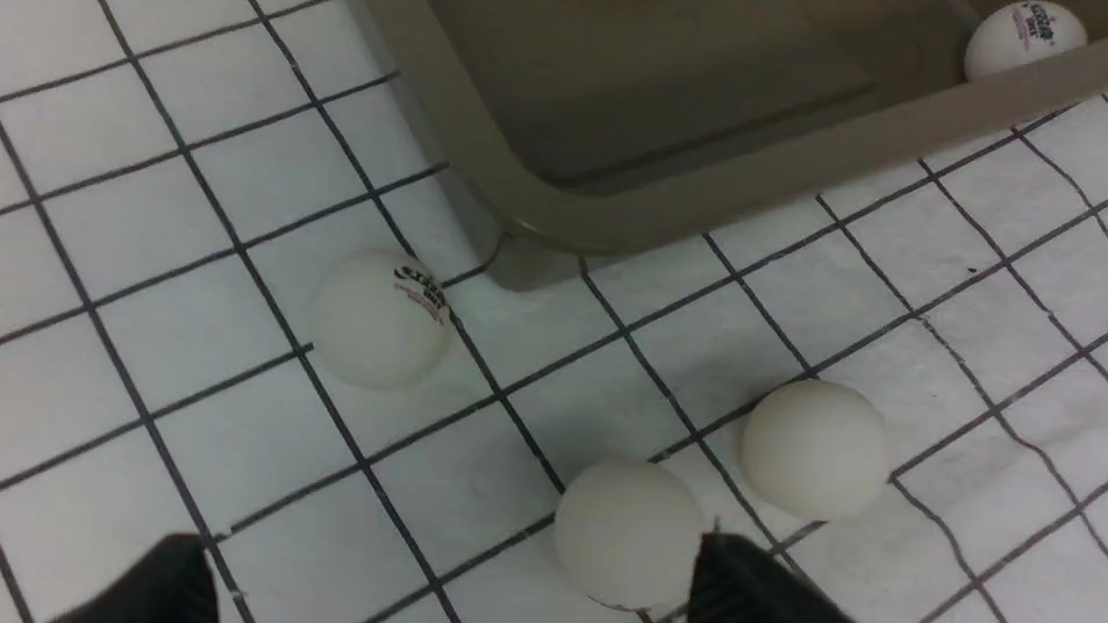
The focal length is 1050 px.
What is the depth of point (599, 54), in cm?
39.8
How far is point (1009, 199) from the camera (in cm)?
40.1
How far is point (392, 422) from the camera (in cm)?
31.7
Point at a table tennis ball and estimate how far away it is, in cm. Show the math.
Pixel: (817, 448)
Opposite edges: (765, 398), (870, 502)
Apparent size = √((870 - 765)² + (502 - 398)²) = 148 px
Actual size ≈ 4.1 cm
Depth = focal length · actual size / apparent size = 1050 · 4.1 / 148 = 29.1 cm
